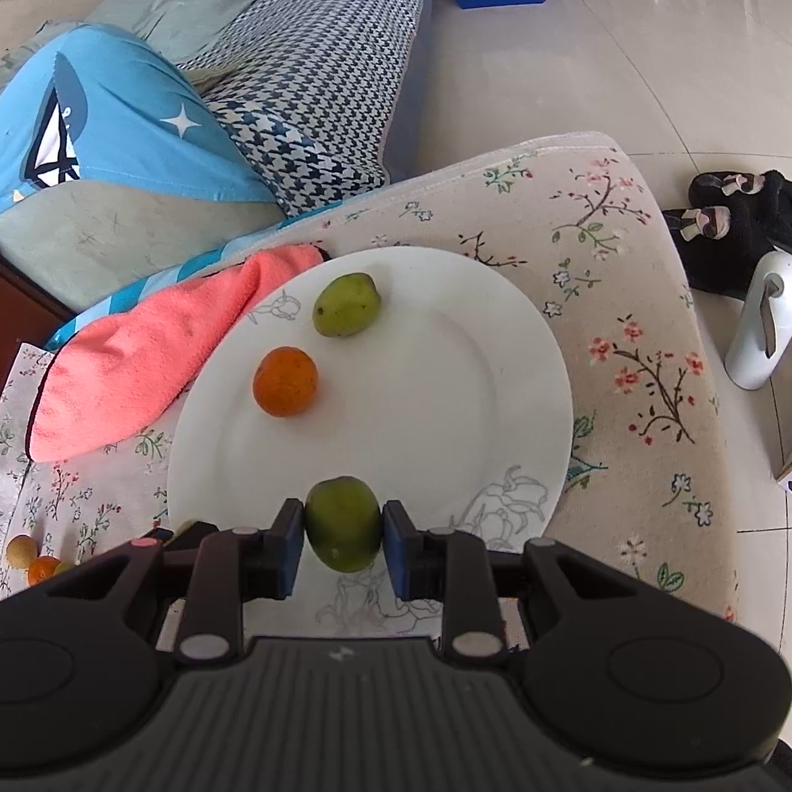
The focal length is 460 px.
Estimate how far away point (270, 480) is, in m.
0.222
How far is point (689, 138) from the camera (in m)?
0.531
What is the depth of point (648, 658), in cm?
4.6
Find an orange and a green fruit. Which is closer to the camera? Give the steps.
Orange: pixel (285, 380), depth ≈ 21.2 cm
Green fruit: pixel (344, 526), depth ≈ 12.9 cm
Comparison: 12.9 < 21.2
Closer to the camera: green fruit
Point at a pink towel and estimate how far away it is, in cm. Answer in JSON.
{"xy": [120, 372], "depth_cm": 30.4}
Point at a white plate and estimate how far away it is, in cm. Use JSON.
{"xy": [444, 406], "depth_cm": 19.6}
